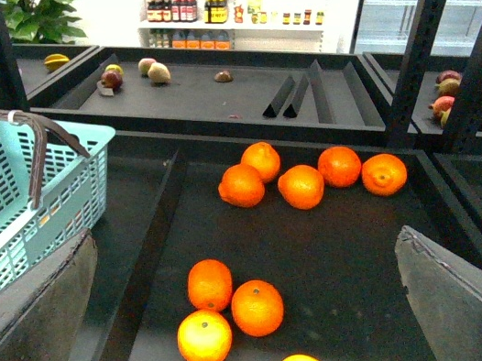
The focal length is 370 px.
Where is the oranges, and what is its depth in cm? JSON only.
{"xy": [256, 306], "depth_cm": 52.8}
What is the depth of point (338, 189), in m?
0.84
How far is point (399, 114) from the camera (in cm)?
87.6
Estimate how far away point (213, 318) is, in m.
0.52
